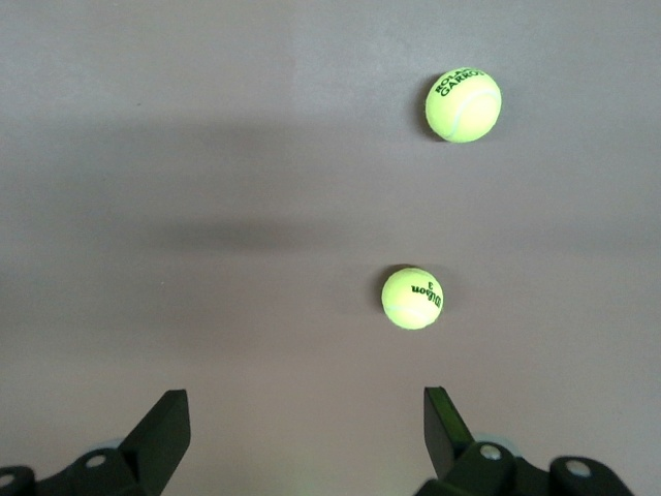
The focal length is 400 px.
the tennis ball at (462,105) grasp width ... 65 mm.
